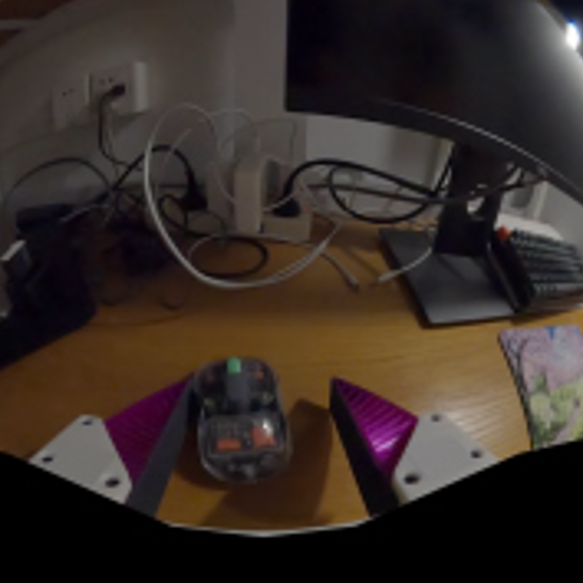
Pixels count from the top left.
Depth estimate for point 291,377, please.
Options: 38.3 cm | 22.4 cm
22.4 cm
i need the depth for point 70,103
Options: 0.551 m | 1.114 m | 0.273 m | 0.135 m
0.273 m
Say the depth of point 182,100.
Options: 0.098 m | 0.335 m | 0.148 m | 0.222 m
0.335 m
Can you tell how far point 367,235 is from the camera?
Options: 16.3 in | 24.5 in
16.3 in
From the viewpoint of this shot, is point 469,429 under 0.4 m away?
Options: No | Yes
Yes
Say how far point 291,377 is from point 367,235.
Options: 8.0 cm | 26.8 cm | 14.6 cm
26.8 cm
